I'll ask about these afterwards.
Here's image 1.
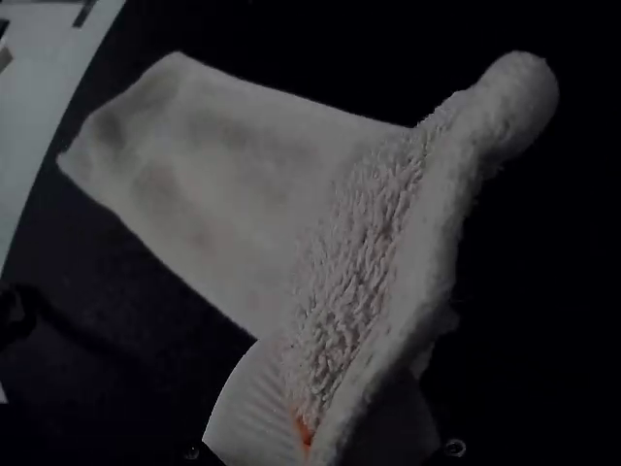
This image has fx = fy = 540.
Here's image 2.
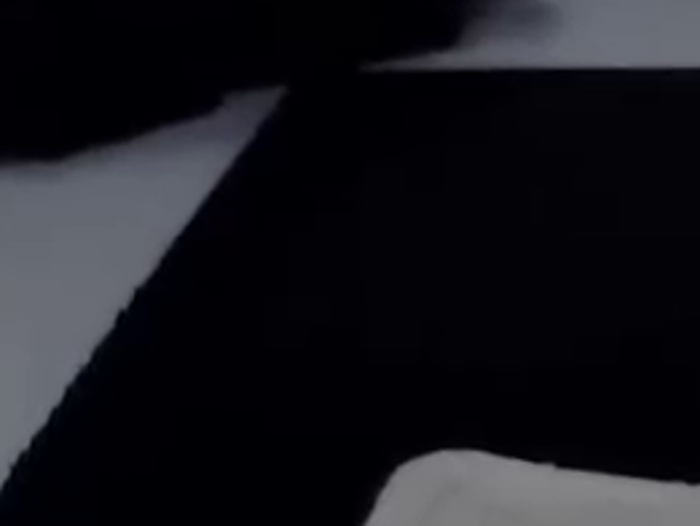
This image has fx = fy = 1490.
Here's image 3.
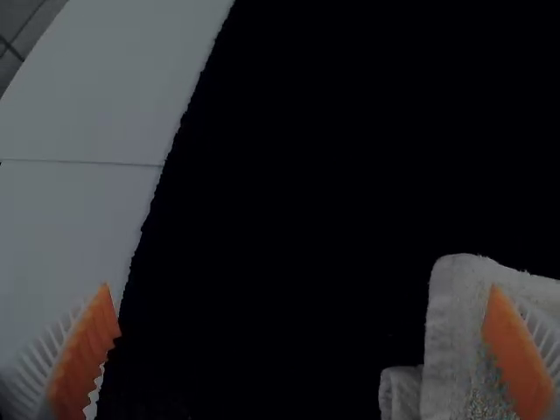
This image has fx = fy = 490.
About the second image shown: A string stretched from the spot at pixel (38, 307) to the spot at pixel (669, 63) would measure 0.444 metres.
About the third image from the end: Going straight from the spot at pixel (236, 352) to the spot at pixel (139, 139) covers 0.169 metres.
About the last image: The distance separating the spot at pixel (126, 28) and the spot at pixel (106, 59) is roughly 0.042 metres.
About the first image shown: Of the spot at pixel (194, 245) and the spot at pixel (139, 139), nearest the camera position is the spot at pixel (194, 245).
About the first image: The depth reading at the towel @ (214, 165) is 0.303 metres.
